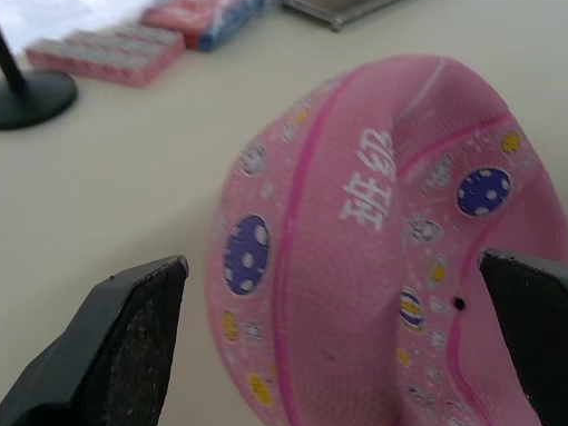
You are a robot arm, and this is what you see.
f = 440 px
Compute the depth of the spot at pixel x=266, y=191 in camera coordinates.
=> 115 mm
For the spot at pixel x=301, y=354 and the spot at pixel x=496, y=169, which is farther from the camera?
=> the spot at pixel x=496, y=169
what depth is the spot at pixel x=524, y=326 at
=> 85 mm
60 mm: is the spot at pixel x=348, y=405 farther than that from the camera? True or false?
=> true
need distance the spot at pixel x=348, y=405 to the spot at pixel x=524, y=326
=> 41 mm
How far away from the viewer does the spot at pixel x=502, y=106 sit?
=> 167 mm
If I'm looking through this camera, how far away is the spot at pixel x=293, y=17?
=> 575 mm
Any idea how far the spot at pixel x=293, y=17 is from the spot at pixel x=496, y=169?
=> 476 mm
